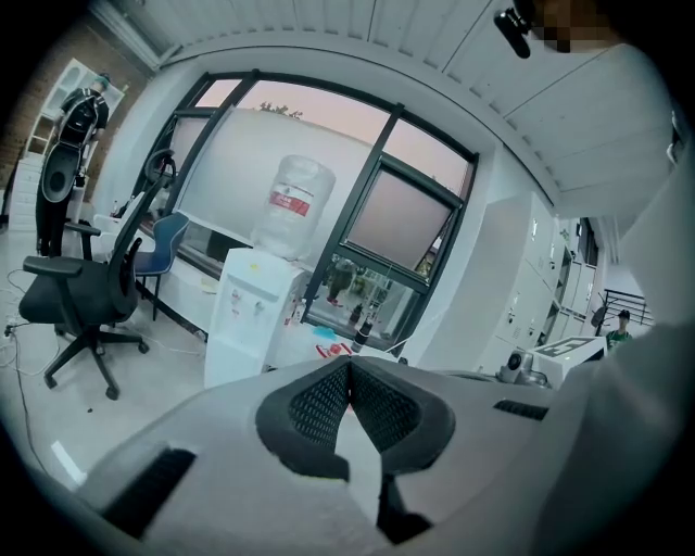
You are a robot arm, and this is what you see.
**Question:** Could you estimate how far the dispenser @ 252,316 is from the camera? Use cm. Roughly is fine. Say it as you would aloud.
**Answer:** sixty-six centimetres

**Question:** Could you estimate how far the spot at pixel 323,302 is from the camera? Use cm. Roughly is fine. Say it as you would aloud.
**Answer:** one hundred forty-one centimetres

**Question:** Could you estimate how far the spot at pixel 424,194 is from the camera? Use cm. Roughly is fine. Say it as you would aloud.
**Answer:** one hundred thirty-five centimetres

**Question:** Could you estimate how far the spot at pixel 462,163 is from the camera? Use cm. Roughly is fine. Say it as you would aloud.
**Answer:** one hundred thirty-three centimetres

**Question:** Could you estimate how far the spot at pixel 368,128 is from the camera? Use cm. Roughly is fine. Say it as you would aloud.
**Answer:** one hundred twenty-two centimetres

